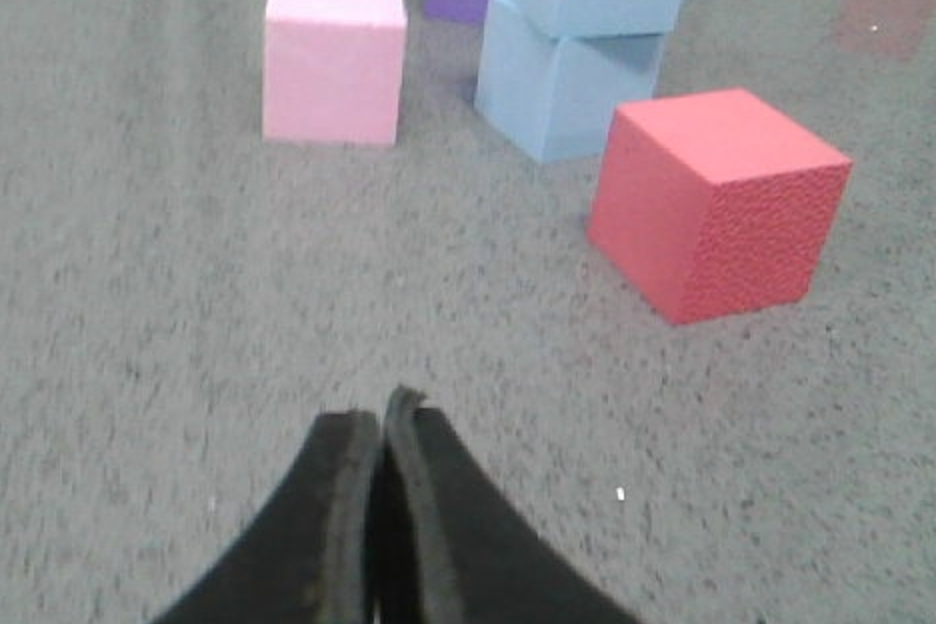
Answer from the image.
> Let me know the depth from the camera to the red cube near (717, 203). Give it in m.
0.331 m.
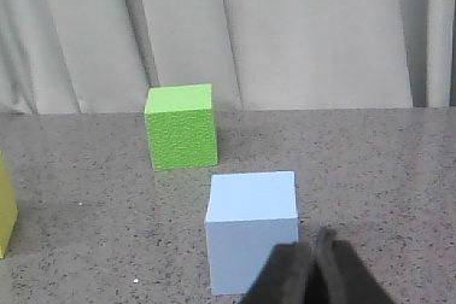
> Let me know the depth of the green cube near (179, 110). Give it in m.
0.536 m.
